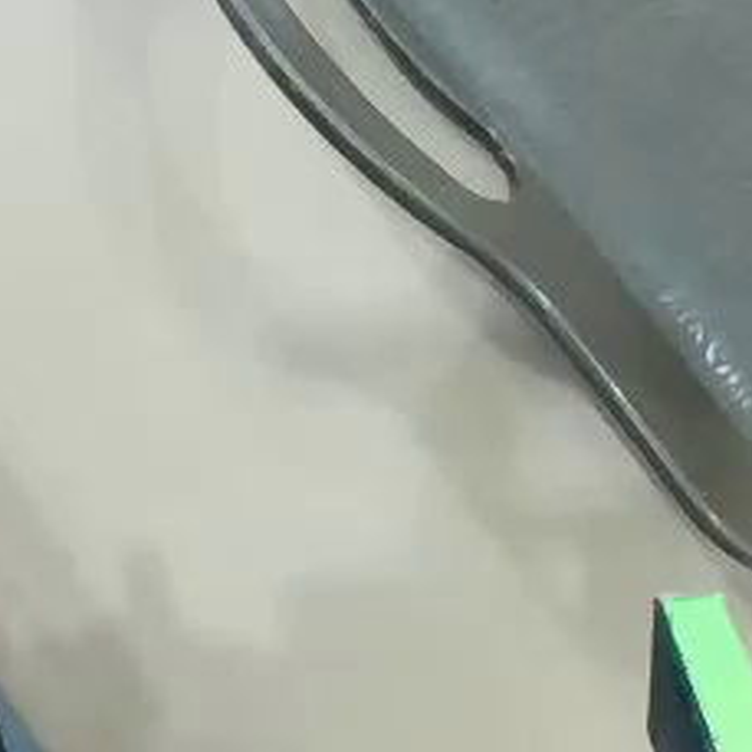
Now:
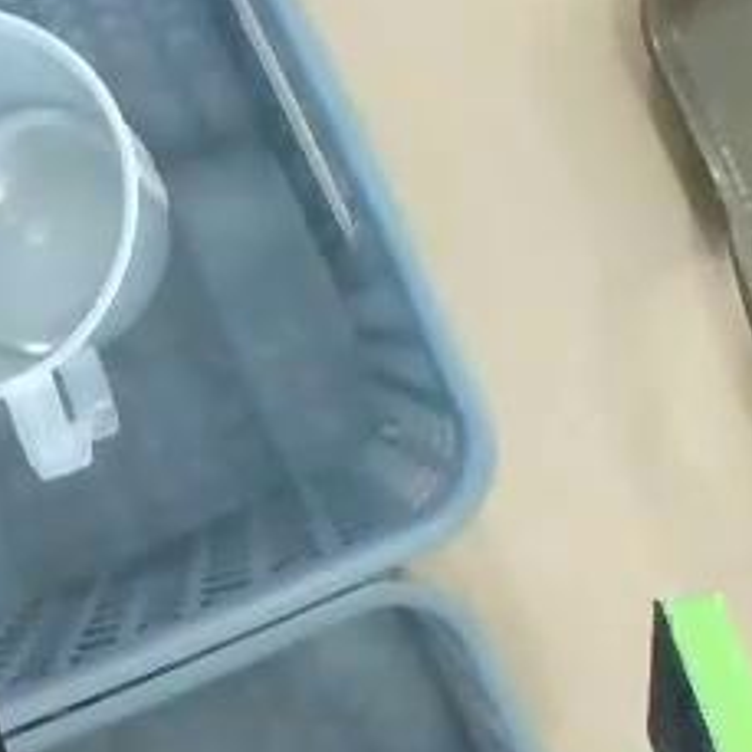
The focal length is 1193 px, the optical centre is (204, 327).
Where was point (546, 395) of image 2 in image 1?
[23, 214]
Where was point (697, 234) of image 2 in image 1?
out of view
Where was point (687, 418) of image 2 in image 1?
[243, 193]
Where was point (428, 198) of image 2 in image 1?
out of view
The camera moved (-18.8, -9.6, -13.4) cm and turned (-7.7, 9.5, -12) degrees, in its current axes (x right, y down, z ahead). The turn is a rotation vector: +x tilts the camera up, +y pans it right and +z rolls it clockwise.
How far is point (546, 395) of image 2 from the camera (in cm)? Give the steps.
Same point in image 1: (23, 214)
Lens distortion: too large to triangulate
Depth ≈ 38.6 cm
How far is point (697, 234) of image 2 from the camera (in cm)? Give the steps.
Same point in image 1: out of view, so can't triangulate
Depth ≈ 38.2 cm
